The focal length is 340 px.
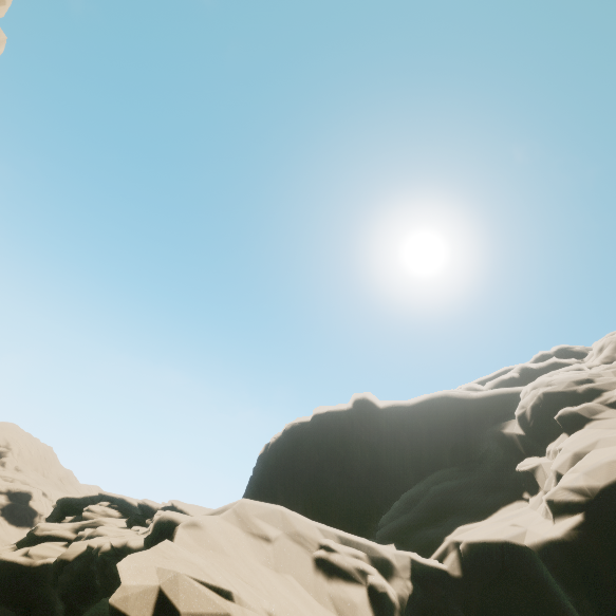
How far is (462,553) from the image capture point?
12.0 m

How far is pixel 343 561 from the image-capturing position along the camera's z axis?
9642 millimetres

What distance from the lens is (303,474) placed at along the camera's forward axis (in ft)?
97.3

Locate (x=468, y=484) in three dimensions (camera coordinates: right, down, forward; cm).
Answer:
(882, 962, 1857)

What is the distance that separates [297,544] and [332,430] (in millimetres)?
23175

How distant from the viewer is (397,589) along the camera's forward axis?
10.6 meters

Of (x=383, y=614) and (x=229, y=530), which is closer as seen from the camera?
(x=229, y=530)

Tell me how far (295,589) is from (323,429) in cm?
2498

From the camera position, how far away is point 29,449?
69.5 m

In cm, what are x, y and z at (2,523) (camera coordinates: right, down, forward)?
(-4636, 3264, 5227)

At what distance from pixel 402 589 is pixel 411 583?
725mm

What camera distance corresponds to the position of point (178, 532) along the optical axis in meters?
6.77

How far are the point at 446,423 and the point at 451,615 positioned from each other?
15.7 m

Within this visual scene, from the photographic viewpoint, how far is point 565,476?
38.7ft

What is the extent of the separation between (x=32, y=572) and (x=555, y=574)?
1641 cm

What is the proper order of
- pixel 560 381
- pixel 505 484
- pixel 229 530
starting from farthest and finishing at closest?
1. pixel 560 381
2. pixel 505 484
3. pixel 229 530

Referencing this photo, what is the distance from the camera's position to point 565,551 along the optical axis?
9151mm

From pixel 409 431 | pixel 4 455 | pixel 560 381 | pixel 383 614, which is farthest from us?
pixel 4 455

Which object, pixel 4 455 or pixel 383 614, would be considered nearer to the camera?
pixel 383 614

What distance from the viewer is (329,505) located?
87.2 feet

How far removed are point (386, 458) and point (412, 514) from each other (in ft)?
37.7

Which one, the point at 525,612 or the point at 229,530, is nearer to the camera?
the point at 229,530

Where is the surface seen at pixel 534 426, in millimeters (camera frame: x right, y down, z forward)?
(12426, 6446, 18523)
